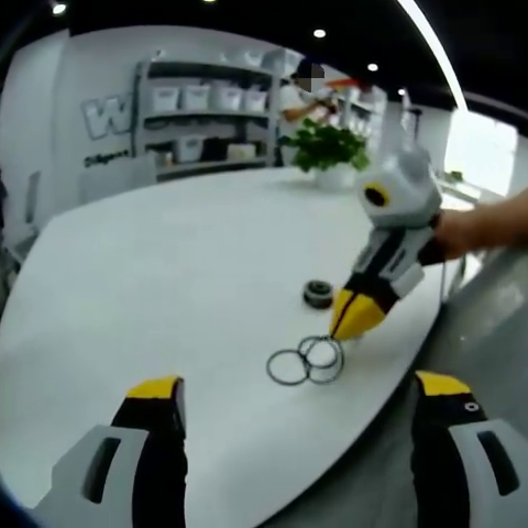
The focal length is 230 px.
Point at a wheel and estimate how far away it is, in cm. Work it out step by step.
Position in the image: (318, 292)
Edges: (317, 279), (317, 308)
Size in the image = 308 − 279 = 29 px
True size ≈ 3.9 cm
Depth = focal length × true size / size in the image = 230 × 3.9 / 29 = 30.9 cm
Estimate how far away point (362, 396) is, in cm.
19.5
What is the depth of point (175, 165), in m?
1.89
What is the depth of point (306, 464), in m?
0.14
